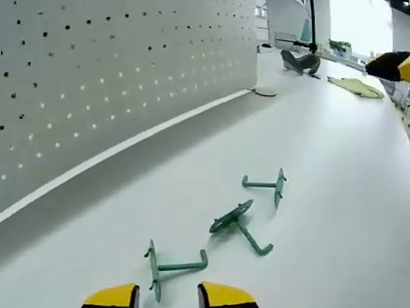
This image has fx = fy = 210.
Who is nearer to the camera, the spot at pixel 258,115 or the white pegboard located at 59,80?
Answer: The white pegboard located at 59,80 is the nearer one.
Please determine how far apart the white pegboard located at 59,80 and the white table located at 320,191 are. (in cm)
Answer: Close to 30.4 centimeters.
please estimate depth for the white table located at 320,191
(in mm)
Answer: Its depth is about 204 millimeters.
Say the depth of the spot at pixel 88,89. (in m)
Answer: Maybe 0.213 meters.
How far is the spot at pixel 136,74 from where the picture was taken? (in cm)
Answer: Looks like 25.7 centimeters.
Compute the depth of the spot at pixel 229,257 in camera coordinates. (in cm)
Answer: Its depth is about 14.5 centimeters.
